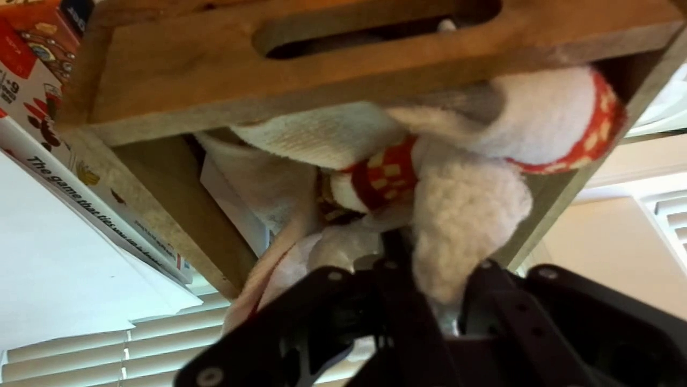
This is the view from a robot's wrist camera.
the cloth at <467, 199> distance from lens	12.2 centimeters
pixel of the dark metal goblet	not in the image
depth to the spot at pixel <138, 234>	29.9 centimeters
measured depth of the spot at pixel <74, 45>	21.8 centimeters
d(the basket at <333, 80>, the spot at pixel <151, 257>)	28.8 centimeters
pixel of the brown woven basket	brown woven basket not found
